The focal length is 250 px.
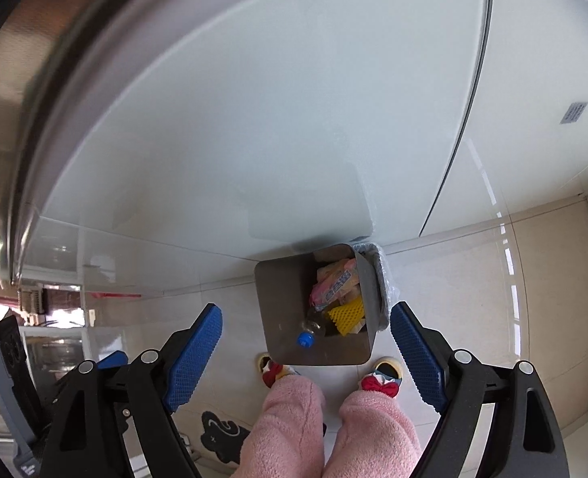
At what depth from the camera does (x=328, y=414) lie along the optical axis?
681 mm

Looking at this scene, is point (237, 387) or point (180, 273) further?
point (237, 387)

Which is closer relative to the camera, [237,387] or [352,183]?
[352,183]

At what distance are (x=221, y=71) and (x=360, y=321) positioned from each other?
495 mm

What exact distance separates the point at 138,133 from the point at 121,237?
0.210 metres

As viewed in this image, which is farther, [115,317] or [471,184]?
[115,317]

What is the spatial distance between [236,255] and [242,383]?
2.088 feet

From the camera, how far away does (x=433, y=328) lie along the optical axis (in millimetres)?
611

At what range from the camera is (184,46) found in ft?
0.226

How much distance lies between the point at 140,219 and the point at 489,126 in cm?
33.5

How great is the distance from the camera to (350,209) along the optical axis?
1.012 feet

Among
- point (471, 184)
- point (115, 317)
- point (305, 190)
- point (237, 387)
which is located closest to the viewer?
point (305, 190)

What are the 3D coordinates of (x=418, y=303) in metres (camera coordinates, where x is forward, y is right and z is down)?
(0.640, 0.362, 0.188)

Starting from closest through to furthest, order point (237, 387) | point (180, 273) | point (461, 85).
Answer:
point (461, 85), point (180, 273), point (237, 387)

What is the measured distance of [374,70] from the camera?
96 mm

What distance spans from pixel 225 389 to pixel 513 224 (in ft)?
3.977

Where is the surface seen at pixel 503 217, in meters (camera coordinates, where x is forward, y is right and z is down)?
(0.564, 0.644, -0.070)

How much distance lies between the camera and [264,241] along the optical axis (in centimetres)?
39.6

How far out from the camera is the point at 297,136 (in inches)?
5.82

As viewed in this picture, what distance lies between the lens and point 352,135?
154 millimetres

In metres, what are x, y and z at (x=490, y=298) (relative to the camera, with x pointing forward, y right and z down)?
(0.551, 0.579, 0.176)

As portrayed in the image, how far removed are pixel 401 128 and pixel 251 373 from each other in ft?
3.005

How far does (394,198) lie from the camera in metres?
0.290
